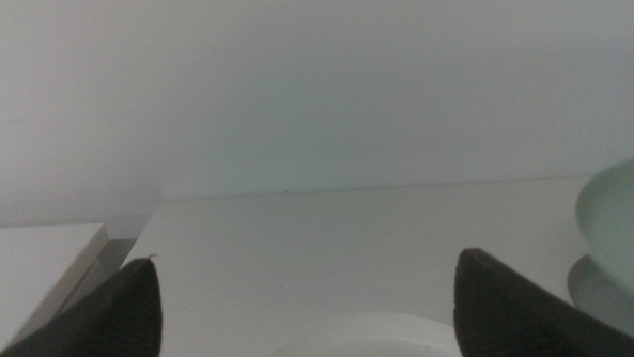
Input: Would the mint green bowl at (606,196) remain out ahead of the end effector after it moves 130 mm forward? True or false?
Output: True
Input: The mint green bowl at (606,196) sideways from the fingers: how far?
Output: Something like 11.3 in right.
